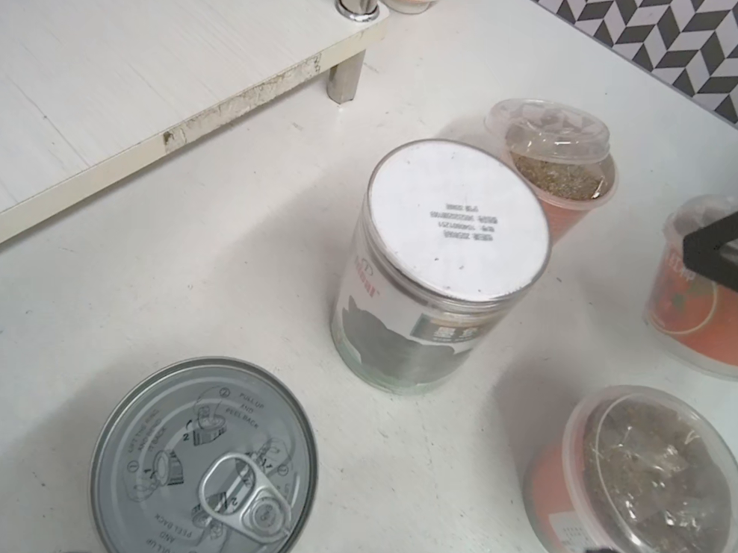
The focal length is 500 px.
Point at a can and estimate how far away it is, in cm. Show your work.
Pixel: (203, 466)
Edges: (104, 428), (303, 527)
Apparent size = √((303 - 104)² + (527 - 428)²) = 222 px
Actual size ≈ 7.3 cm
Depth = focal length · actual size / apparent size = 500 · 7.3 / 222 = 16.4 cm
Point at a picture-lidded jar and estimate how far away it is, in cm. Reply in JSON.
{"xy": [452, 233], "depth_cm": 21.3}
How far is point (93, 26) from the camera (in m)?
0.291
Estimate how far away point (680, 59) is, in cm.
52.1
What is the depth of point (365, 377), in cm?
27.1
